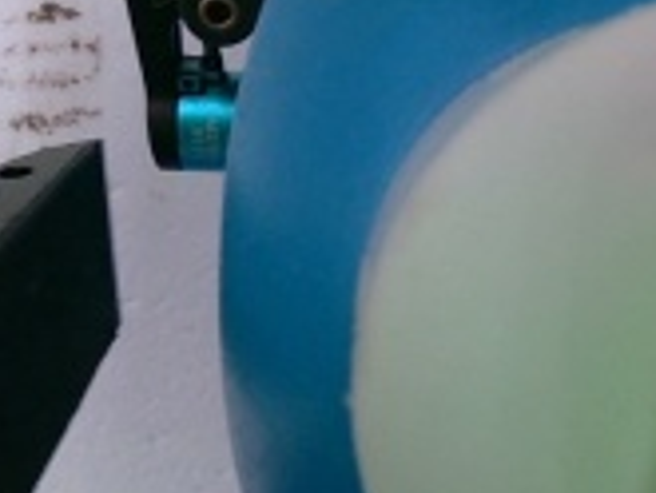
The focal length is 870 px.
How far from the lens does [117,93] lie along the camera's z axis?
0.28 m

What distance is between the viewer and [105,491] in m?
0.29

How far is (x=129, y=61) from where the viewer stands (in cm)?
27.4

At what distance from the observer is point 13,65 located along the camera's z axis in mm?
275

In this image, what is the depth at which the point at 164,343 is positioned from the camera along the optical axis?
28.3cm

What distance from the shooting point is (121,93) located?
10.85 inches

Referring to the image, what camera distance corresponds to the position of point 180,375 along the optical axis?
0.28 m
